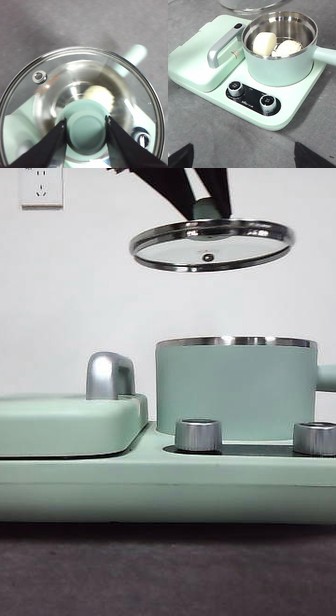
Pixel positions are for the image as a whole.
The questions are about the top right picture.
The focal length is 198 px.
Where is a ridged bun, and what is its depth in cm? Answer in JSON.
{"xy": [289, 48], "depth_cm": 41.7}
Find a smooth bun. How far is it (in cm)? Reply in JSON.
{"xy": [263, 43], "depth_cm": 43.8}
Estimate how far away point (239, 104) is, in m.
0.431
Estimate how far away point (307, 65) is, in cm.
41.6
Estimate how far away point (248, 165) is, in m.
0.400
